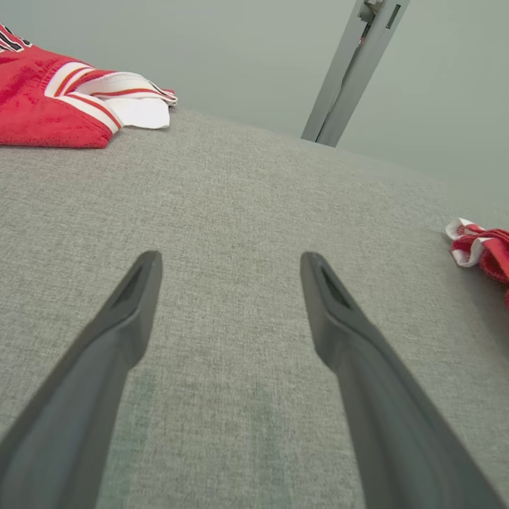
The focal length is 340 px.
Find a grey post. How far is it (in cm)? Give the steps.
Position in the image: (355, 63)
Opposite edges: (332, 58), (371, 77)
Span in the image = √((371 - 332)² + (77 - 58)²) = 43 px
Actual span ≈ 7.8 cm
Depth = focal length · actual span / span in the image = 340 · 7.8 / 43 = 61.7 cm
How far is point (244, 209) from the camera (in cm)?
23.2
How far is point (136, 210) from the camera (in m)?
0.206
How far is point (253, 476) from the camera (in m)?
0.124
